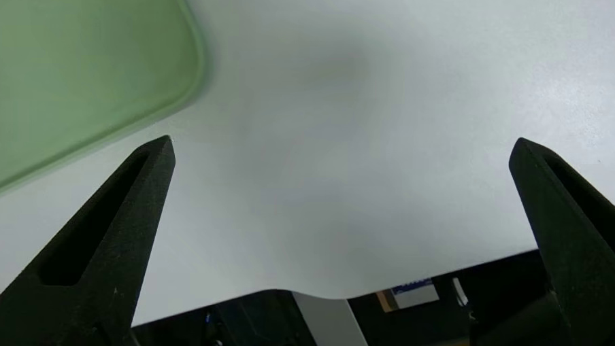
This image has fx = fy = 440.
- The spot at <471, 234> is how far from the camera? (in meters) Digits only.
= 0.275
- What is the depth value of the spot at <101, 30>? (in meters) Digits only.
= 0.280
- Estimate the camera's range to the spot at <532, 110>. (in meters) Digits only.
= 0.245
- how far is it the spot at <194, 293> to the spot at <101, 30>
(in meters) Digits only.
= 0.197
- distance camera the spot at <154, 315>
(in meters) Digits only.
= 0.351
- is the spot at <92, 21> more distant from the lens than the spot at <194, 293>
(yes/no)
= No
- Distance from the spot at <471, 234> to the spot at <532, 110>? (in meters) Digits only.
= 0.082
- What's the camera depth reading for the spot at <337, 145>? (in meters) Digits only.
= 0.275
